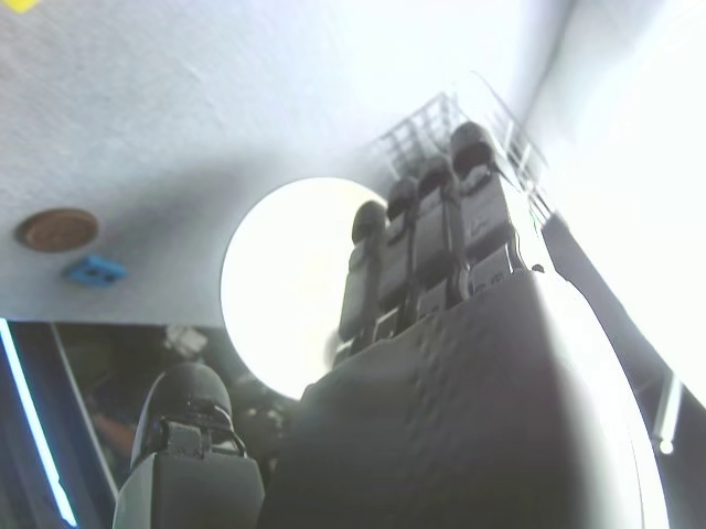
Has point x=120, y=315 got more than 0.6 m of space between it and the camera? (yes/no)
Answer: No
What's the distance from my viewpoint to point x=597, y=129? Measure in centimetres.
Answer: 47.3 cm
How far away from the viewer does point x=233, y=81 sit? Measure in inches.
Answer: 9.2 in
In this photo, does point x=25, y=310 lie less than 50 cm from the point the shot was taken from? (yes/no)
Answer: Yes
